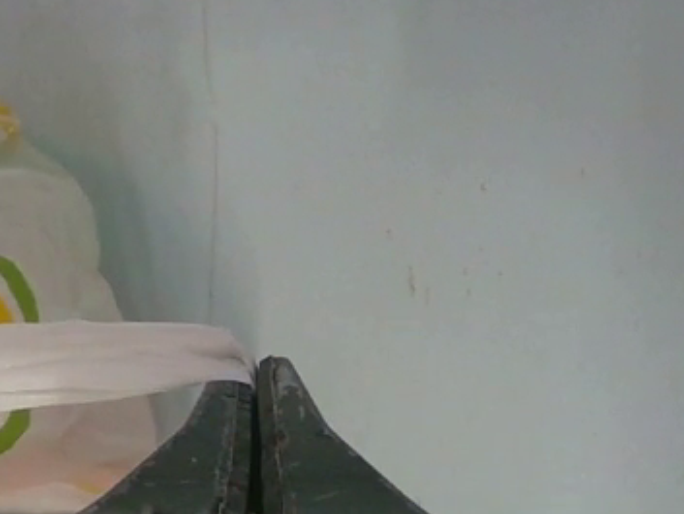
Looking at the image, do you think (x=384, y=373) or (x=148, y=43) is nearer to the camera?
(x=384, y=373)

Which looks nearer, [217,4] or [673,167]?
[673,167]

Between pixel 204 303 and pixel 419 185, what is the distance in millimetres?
82

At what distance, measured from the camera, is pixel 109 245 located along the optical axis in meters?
0.290

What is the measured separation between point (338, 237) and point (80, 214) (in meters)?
0.084

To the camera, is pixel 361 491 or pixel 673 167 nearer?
pixel 361 491

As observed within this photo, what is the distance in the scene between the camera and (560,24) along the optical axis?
0.928 feet

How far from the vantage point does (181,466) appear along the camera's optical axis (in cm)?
9.2

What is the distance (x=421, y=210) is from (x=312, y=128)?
0.155 feet

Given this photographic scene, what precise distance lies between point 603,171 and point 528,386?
0.236ft

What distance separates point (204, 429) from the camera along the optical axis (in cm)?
10.5

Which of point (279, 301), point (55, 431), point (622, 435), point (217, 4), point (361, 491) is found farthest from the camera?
point (217, 4)

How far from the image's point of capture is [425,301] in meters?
0.271

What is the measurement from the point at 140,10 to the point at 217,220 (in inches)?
3.45

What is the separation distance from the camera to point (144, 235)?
28.9 centimetres

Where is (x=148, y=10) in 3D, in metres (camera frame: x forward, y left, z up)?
(0.306, 0.072, 0.091)

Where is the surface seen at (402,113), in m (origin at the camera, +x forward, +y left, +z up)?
(0.284, -0.019, 0.048)

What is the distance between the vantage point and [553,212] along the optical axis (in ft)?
0.889

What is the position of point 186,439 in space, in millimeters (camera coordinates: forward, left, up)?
(102, 20, -23)

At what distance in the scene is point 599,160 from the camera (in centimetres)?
27.2

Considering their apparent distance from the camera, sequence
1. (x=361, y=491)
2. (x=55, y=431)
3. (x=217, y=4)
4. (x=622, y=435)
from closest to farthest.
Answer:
1. (x=361, y=491)
2. (x=55, y=431)
3. (x=622, y=435)
4. (x=217, y=4)

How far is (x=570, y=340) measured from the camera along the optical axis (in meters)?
0.262

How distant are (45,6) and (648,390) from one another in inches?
9.94
